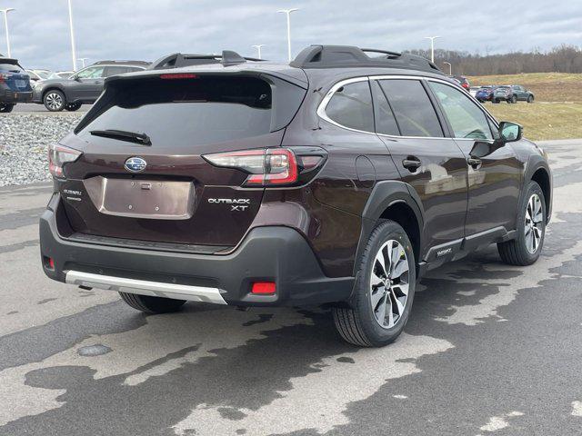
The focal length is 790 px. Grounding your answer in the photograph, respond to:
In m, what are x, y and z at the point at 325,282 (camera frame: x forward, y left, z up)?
(4.22, -0.18, -0.34)

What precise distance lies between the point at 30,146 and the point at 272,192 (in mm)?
16175

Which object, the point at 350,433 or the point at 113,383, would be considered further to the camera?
the point at 113,383

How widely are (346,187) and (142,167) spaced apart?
1122mm

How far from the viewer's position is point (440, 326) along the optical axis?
5219 millimetres

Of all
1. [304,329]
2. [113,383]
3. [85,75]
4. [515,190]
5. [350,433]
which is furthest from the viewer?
[85,75]

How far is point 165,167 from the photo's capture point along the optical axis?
417 centimetres

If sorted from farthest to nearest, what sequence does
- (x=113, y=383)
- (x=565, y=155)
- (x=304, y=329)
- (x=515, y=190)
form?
(x=565, y=155) > (x=515, y=190) > (x=304, y=329) > (x=113, y=383)

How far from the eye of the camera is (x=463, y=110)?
6.22 metres

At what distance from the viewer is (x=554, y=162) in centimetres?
1897

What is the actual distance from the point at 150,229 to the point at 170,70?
38.0 inches

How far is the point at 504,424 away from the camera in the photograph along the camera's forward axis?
359cm

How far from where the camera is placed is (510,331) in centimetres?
509

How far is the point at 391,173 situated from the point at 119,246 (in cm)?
166

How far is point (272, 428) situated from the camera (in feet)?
11.7

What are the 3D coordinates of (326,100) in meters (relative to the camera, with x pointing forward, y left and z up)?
(4.55, -0.20, 0.68)

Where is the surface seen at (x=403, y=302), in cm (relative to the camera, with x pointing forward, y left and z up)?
(498, -71, -53)

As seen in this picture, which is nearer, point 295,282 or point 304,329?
point 295,282

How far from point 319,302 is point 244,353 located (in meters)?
0.71

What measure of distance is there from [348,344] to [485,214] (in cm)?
185

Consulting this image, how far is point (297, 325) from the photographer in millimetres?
5262

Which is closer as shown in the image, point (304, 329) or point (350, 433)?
point (350, 433)

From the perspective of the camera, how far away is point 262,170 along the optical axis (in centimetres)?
403
